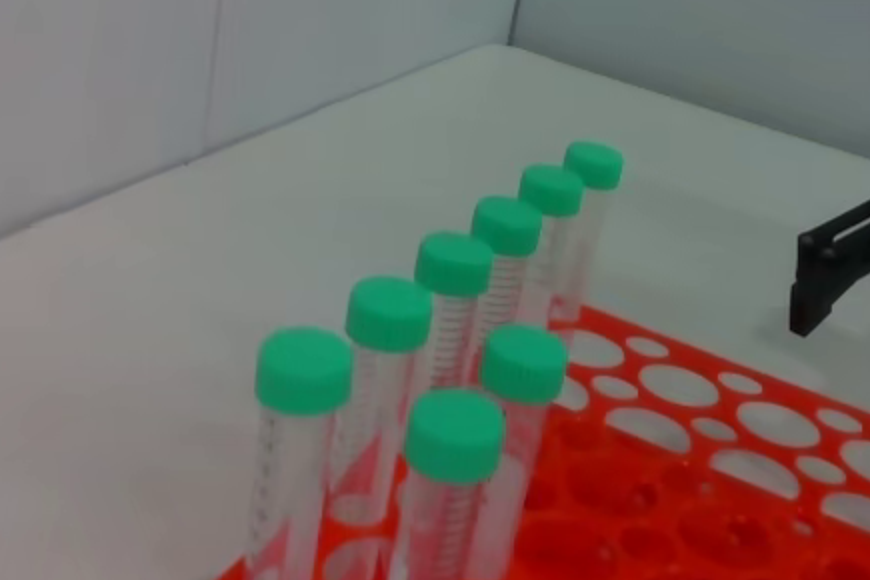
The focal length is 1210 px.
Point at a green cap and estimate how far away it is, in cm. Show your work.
Pixel: (457, 425)
Opposite edges: (406, 429), (503, 443)
Size in the image = sqrt((503 - 406)^2 + (443 - 429)^2) = 98 px
True size: about 2.1 cm
Distance from the camera = focal length * true size / size in the image = 1210 * 2.1 / 98 = 25.9 cm
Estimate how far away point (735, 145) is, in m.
0.853
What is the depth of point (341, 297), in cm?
53.2
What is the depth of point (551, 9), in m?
0.943
